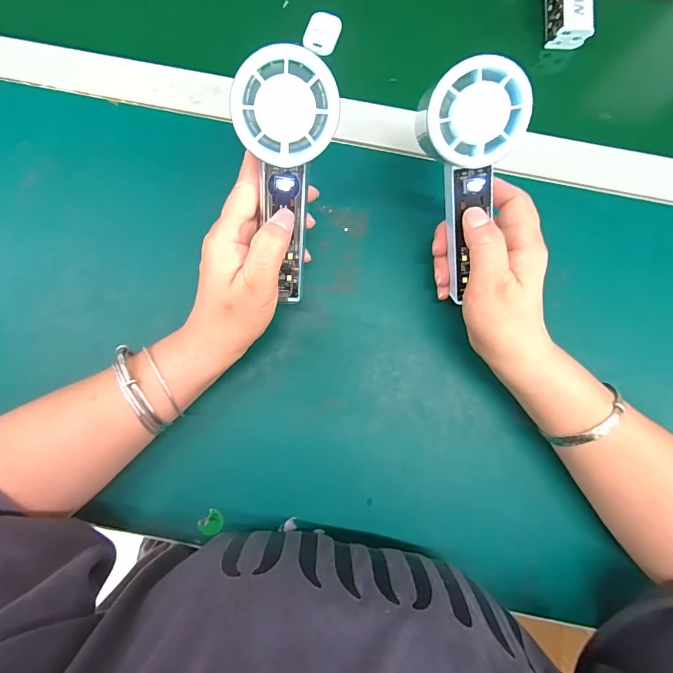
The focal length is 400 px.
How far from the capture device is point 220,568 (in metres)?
0.229

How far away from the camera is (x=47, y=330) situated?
31.3cm

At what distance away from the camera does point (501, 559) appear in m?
0.332

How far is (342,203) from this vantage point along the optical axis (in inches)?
13.42

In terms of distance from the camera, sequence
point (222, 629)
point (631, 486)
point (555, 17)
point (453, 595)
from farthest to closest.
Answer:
point (555, 17)
point (631, 486)
point (453, 595)
point (222, 629)

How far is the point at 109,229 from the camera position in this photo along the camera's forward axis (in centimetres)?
33.2

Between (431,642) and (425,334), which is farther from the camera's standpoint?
(425,334)

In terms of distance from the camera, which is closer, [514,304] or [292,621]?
[292,621]

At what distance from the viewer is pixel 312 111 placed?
0.679 ft

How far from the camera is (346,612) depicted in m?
0.218

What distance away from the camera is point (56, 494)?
255mm

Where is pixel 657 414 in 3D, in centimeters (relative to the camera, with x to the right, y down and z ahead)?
(25.3, 6.0, 34.1)

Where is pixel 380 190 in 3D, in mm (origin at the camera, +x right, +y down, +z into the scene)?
(36, -127, 338)

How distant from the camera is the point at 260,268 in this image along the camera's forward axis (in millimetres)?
238

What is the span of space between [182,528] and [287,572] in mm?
123

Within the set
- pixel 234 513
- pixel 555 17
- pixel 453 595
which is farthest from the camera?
pixel 555 17

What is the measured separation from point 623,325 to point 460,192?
0.207 meters

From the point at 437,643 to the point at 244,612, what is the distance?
0.098m

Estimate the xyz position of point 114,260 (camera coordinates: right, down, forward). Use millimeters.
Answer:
(-193, -67, 328)

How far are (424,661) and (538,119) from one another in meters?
2.831

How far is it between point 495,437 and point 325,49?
373mm

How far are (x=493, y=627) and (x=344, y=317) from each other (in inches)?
8.54

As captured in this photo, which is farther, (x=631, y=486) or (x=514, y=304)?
(x=631, y=486)
